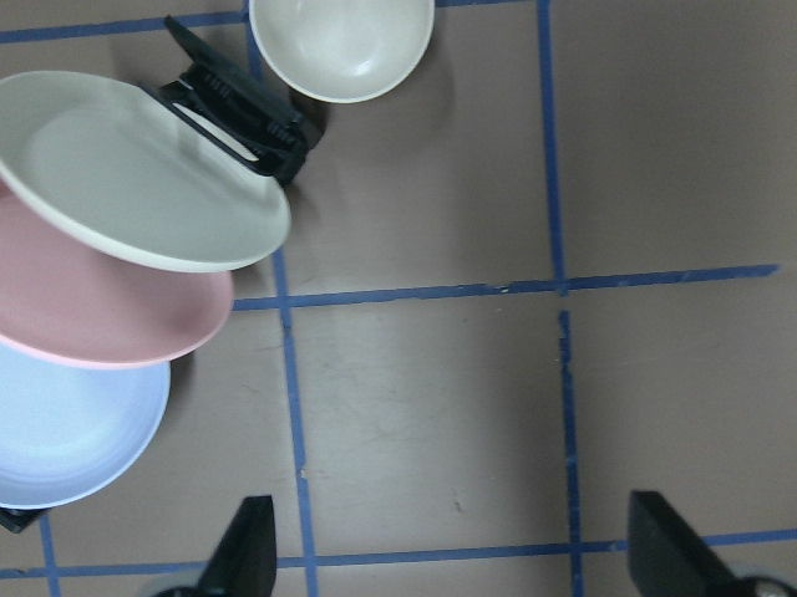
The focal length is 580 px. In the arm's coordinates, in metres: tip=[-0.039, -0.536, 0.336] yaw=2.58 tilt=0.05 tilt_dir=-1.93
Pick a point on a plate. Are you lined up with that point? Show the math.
Plate: at (101, 161)
Going straight down, the gripper lands at: (423, 342)
Offset right in the image ≈ -0.218 m
Offset up in the image ≈ 0.142 m
Image right, in the arm's axes = (cos(yaw), sin(yaw)) = (cos(2.58), sin(2.58)) = (-0.846, 0.533)
Image up, in the arm's axes = (-sin(yaw), cos(yaw)) = (-0.533, -0.846)
Move = offset right × image right + offset up × image up = -0.218 × (-0.846, 0.533) + 0.142 × (-0.533, -0.846) = (0.109, -0.236) m
New position = tip + move = (-0.039, -0.536) + (0.109, -0.236) = (0.070, -0.772) m
Length of the move = √(0.109² + (-0.236)²) = 0.260 m
Lined up (within 0.02 m)? 0.260 ≥ 0.02, so no
